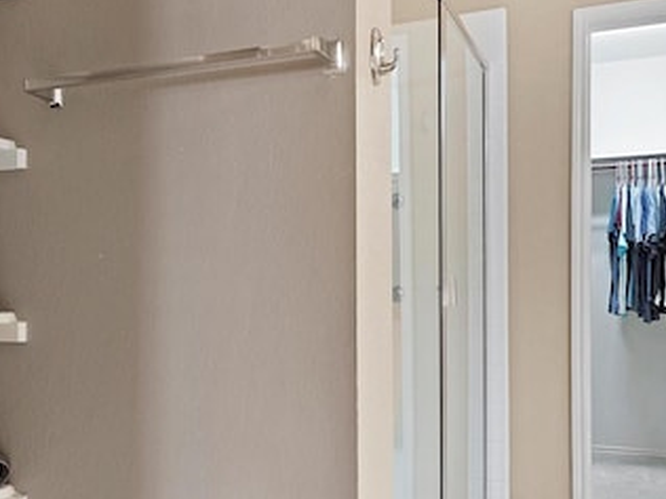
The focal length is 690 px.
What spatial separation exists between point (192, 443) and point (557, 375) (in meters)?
1.77

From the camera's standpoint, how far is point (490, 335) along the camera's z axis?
268 centimetres

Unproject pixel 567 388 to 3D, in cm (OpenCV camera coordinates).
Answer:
(91, 54, 257)

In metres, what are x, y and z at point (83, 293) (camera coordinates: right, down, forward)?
(-0.47, 0.09, 1.32)

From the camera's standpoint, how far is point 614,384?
423 cm

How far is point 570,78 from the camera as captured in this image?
8.58 feet

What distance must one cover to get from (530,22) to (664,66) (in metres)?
1.92

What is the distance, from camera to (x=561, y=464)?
2569 millimetres

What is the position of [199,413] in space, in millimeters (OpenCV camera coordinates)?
(-234, 292, 1214)

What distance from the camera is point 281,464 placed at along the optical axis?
1.15 meters

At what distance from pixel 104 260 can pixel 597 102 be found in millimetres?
3753

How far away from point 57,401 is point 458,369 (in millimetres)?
1451

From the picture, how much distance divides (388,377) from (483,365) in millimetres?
1520

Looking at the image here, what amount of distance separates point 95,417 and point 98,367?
0.10m

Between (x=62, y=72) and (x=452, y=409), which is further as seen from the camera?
(x=452, y=409)

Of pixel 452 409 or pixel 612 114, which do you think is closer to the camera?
pixel 452 409

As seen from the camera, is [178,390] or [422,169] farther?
[422,169]

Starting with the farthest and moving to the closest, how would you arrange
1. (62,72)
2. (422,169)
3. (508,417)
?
(508,417)
(422,169)
(62,72)

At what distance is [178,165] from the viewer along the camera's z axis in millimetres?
1256

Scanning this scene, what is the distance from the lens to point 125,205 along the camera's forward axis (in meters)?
1.30

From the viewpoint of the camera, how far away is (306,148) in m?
1.16

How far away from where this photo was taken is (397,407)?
1781mm

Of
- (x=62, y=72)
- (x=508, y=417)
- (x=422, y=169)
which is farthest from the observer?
(x=508, y=417)
